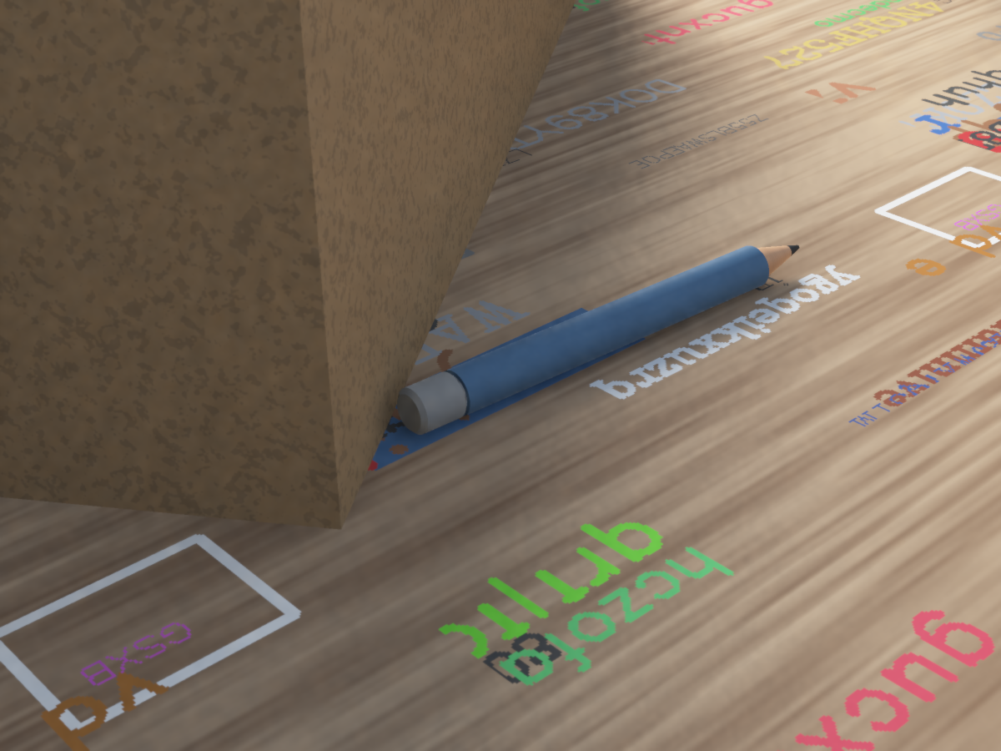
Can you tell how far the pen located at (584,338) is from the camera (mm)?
327 millimetres

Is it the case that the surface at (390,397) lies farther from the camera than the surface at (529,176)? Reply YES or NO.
NO

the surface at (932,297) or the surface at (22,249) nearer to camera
The surface at (22,249)

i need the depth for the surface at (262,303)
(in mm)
261 millimetres

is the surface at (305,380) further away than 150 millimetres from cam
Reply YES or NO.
YES

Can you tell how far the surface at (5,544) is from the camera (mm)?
280 millimetres

